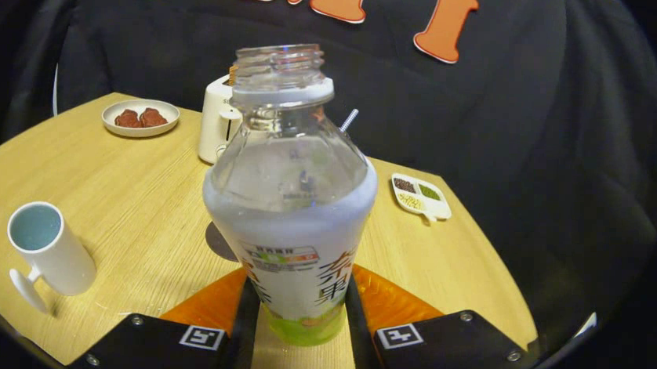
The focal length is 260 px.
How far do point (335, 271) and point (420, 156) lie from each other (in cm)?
72.0

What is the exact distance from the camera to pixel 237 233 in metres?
0.074

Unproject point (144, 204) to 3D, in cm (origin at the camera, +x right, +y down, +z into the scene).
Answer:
(-26.9, 4.2, 31.0)

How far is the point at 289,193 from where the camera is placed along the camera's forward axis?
0.072 meters

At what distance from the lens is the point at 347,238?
84mm

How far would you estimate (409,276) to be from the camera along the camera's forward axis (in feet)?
1.208

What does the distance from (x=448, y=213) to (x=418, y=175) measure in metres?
0.202

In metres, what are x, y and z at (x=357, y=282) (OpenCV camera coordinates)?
(0.016, 0.061, 0.130)

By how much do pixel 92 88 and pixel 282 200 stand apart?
106.9cm

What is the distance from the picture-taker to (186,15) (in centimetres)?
47.5

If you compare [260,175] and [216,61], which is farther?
[216,61]

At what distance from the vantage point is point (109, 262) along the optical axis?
0.210 meters

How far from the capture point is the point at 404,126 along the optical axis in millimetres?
687

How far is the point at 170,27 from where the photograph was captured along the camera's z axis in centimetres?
49.4

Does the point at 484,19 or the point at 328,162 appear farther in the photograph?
the point at 484,19

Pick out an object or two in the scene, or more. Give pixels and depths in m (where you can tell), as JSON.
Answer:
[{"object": "white cup", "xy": [49, 248]}, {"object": "uncapped clear plastic bottle", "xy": [291, 213]}, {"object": "wooden table", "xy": [139, 205], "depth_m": 0.305}]

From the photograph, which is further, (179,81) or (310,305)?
(179,81)

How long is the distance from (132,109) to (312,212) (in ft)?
2.243
